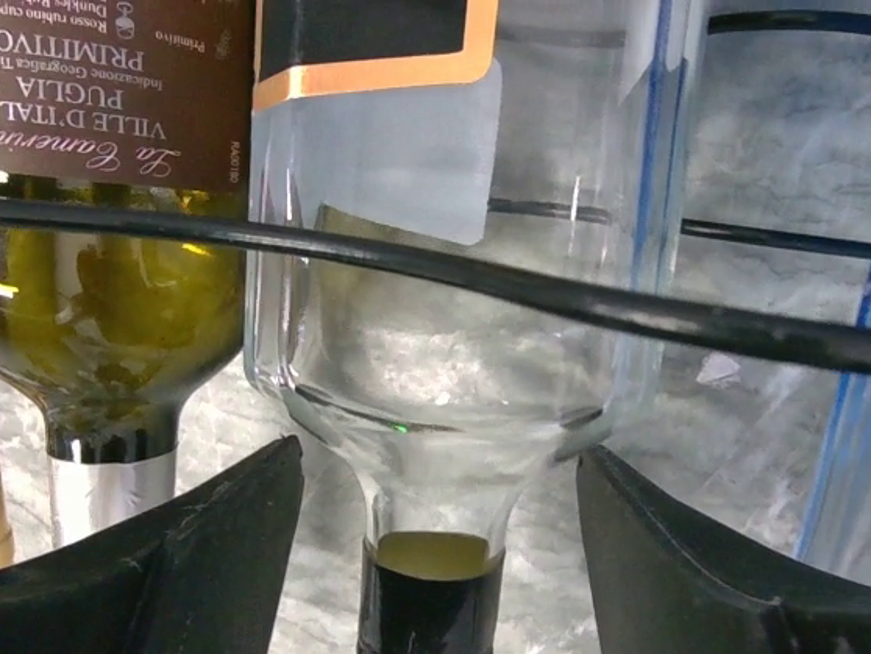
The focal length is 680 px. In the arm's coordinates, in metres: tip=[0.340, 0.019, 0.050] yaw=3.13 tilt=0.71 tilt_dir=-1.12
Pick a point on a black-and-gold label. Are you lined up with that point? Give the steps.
Black-and-gold label: pixel (336, 46)
Where the gripper would land, going straight down: (435, 456)
Gap right in the image ≈ 0.006 m (measured in the arm's xy plane; from this camera angle, the point appears left of the landing spot)
Gap up in the image ≈ 0.075 m
Image right, in the arm's axes = (cos(yaw), sin(yaw)) = (cos(3.13), sin(3.13)) = (-1.000, 0.012)
Image up, in the arm's axes = (-sin(yaw), cos(yaw)) = (-0.012, -1.000)
Move = gap right × image right + gap up × image up = 0.006 × (-1.000, 0.012) + 0.075 × (-0.012, -1.000) = (-0.007, -0.075) m
New position = tip + move = (0.340, 0.019) + (-0.007, -0.075) = (0.333, -0.056) m
Length of the move = √((-0.007)² + (-0.075)²) = 0.075 m
Lined up (within 0.02 m)? 0.075 ≥ 0.02, so no
